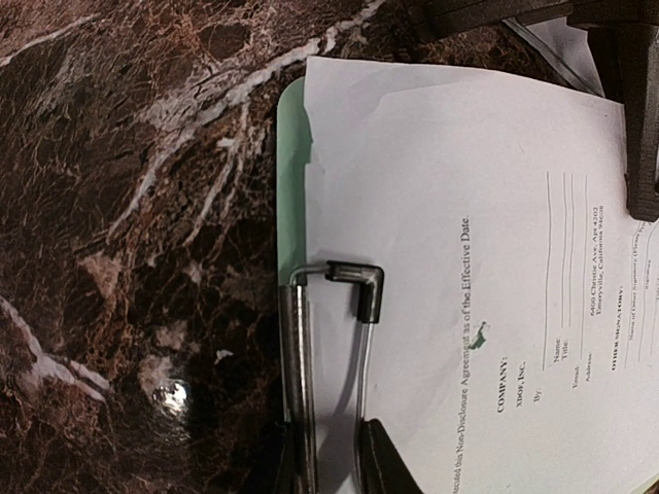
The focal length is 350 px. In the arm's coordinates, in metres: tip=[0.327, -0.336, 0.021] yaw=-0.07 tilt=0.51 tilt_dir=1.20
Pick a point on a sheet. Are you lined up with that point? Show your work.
Sheet: at (470, 180)
Where the gripper would land: (324, 424)
Gap right in the picture ≈ 0.044 m
Gap up in the picture ≈ 0.074 m
Picture right, in the arm's axes = (cos(yaw), sin(yaw)) = (cos(-0.07), sin(-0.07)) = (0.998, -0.070)
Picture up, in the arm's axes = (-sin(yaw), cos(yaw)) = (0.070, 0.998)
Move = gap right × picture right + gap up × picture up = 0.044 × (0.998, -0.070) + 0.074 × (0.070, 0.998) = (0.049, 0.071) m
Target = tip + move = (0.327, -0.336) + (0.049, 0.071) = (0.376, -0.265) m
Distance to move = √(0.049² + 0.071²) = 0.086 m
Lined up (within 0.02 m)? 0.086 ≥ 0.02, so no
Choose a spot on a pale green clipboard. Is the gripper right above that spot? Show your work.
Pale green clipboard: at (293, 133)
Where the gripper would land: (324, 424)
Gap right in the picture ≈ -0.007 m
Gap up in the picture ≈ 0.090 m
Picture right, in the arm's axes = (cos(yaw), sin(yaw)) = (cos(-0.07), sin(-0.07)) = (0.998, -0.070)
Picture up, in the arm's axes = (-sin(yaw), cos(yaw)) = (0.070, 0.998)
Move = gap right × picture right + gap up × picture up = -0.007 × (0.998, -0.070) + 0.090 × (0.070, 0.998) = (-0.001, 0.090) m
Target = tip + move = (0.327, -0.336) + (-0.001, 0.090) = (0.326, -0.246) m
Distance to move = √((-0.001)² + 0.090²) = 0.090 m
Lined up (within 0.02 m)? 0.090 ≥ 0.02, so no
